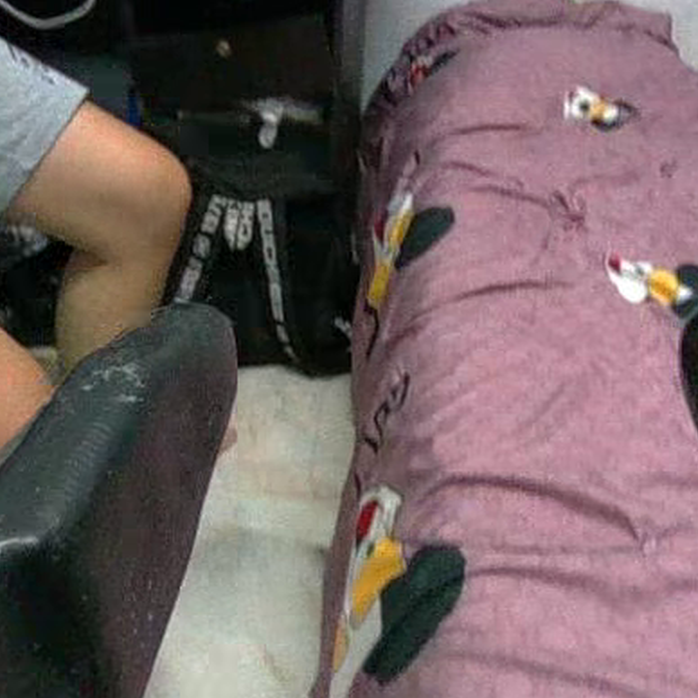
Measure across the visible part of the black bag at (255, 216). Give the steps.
Actual span ≈ 39.1 cm
Edge pixels: (247, 110), (268, 363)
Apparent span = √((268 − 247)² + (363 − 110)²) = 254 px
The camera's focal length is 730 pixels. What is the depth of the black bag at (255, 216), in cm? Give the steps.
Depth = focal length × actual span ÷ apparent span = 730 × 39.1 ÷ 254 = 112.4 cm
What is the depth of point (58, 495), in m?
0.059
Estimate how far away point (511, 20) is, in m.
1.226
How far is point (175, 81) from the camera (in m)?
1.019
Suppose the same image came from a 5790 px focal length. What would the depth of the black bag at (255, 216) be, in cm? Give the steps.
Depth = focal length × actual span ÷ apparent span = 5790 × 39.1 ÷ 254 = 891.3 cm
